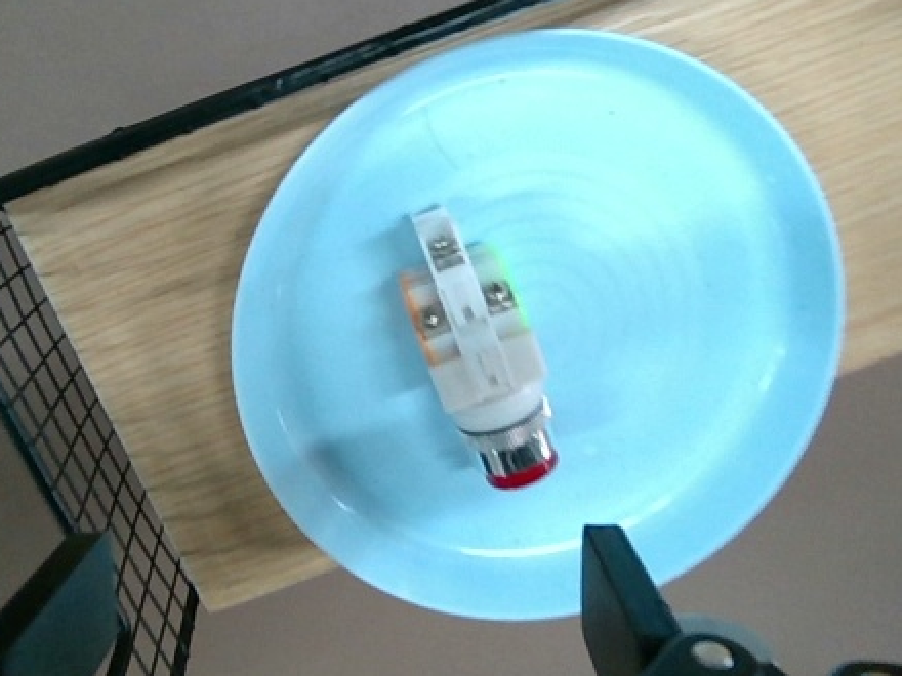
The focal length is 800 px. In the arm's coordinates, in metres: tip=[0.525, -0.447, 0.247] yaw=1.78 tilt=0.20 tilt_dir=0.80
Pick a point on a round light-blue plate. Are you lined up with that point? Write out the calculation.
Round light-blue plate: at (704, 259)
Going straight down, the gripper lands at: (337, 376)
Error right in the picture ~ 0.119 m
Error up in the picture ~ 0.031 m
Picture right, in the arm's axes = (cos(yaw), sin(yaw)) = (cos(1.78), sin(1.78)) = (-0.208, 0.978)
Picture up, in the arm's axes = (-sin(yaw), cos(yaw)) = (-0.978, -0.208)
Move = error right * picture right + error up * picture up = 0.119 * (-0.208, 0.978) + 0.031 * (-0.978, -0.208) = (-0.055, 0.110) m
Target = tip + move = (0.525, -0.447) + (-0.055, 0.110) = (0.470, -0.337) m
Length of the move = sqrt((-0.055)**2 + 0.110**2) = 0.123 m
Lined up (within 0.02 m)? 0.123 >= 0.02, so no
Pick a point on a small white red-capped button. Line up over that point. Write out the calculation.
Small white red-capped button: at (474, 353)
Going straight down, the gripper lands at: (337, 376)
Error right in the picture ~ 0.037 m
Error up in the picture ~ 0.019 m
Picture right, in the arm's axes = (cos(yaw), sin(yaw)) = (cos(1.78), sin(1.78)) = (-0.208, 0.978)
Picture up, in the arm's axes = (-sin(yaw), cos(yaw)) = (-0.978, -0.208)
Move = error right * picture right + error up * picture up = 0.037 * (-0.208, 0.978) + 0.019 * (-0.978, -0.208) = (-0.026, 0.032) m
Target = tip + move = (0.525, -0.447) + (-0.026, 0.032) = (0.499, -0.415) m
Length of the move = sqrt((-0.026)**2 + 0.032**2) = 0.041 m
Lined up before the move (within 0.02 m)? 0.041 >= 0.02, so no
